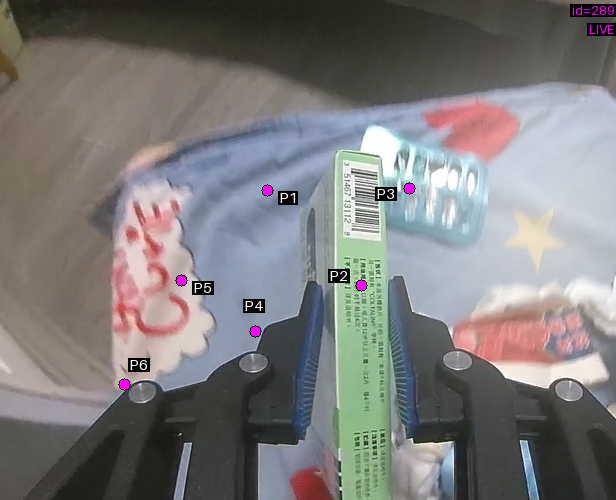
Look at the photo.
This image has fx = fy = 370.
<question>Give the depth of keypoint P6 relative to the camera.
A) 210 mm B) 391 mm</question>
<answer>A) 210 mm</answer>
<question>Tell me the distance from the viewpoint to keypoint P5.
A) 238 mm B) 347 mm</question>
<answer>A) 238 mm</answer>
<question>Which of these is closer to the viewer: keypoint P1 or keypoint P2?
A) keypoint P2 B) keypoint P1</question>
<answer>A) keypoint P2</answer>
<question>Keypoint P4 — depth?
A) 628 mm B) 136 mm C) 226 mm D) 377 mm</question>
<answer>C) 226 mm</answer>
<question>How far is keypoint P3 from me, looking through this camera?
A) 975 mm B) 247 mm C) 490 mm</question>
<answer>B) 247 mm</answer>
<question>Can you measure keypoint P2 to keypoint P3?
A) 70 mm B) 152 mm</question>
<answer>B) 152 mm</answer>
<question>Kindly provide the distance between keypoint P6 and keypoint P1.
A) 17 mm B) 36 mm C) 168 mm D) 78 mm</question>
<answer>C) 168 mm</answer>
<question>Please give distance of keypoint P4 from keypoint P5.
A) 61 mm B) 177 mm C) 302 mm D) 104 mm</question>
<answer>A) 61 mm</answer>
